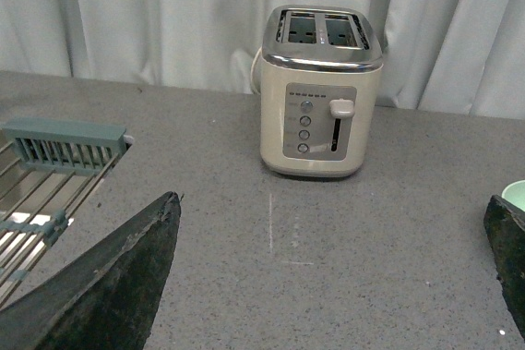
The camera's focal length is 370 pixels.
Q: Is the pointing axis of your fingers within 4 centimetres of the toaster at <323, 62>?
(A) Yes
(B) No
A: (B) No
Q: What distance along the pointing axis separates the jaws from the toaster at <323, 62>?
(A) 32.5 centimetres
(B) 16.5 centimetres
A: (A) 32.5 centimetres
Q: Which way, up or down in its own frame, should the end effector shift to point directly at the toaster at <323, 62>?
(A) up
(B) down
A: (B) down
